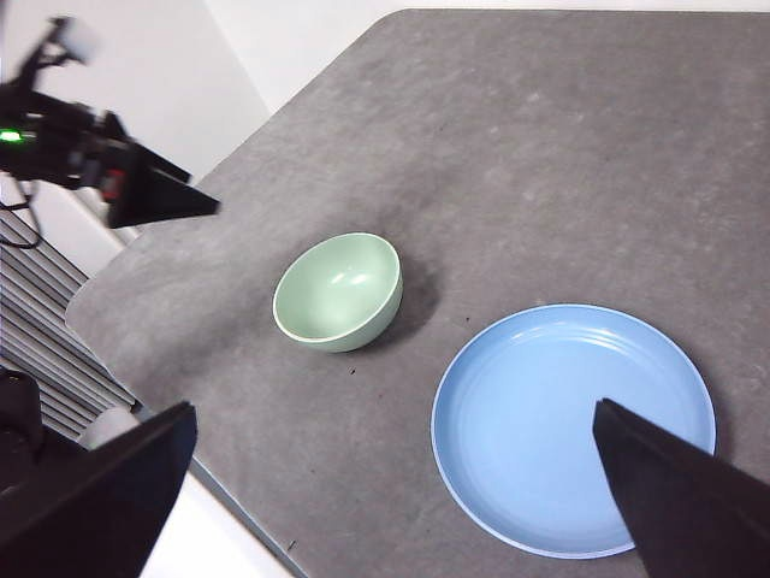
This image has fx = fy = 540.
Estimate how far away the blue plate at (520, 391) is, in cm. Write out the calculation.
True size: about 19.8 cm
Edge pixels: (481, 525), (650, 326)
Size in the image = sqrt((650 - 481)^2 + (525 - 326)^2) = 261 px
Depth = focal length * true size / size in the image = 540 * 19.8 / 261 = 41.0 cm
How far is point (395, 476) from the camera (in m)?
0.44
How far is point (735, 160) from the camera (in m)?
0.52
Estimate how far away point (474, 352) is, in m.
0.47
